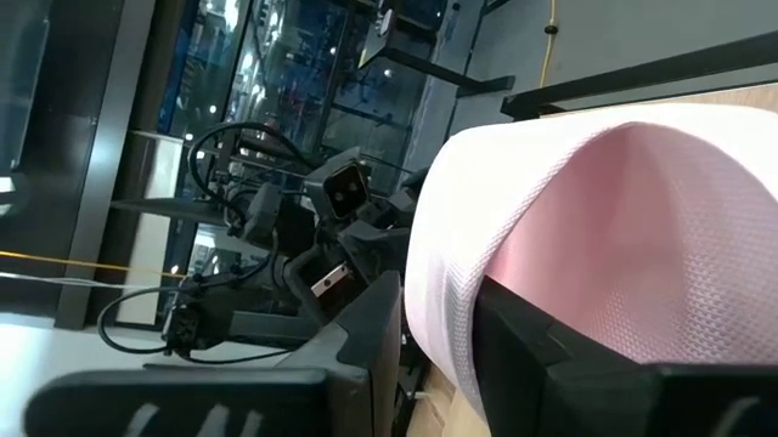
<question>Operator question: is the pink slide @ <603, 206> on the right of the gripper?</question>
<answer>yes</answer>
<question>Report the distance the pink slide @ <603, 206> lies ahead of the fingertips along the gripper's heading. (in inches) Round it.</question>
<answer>1 inch</answer>
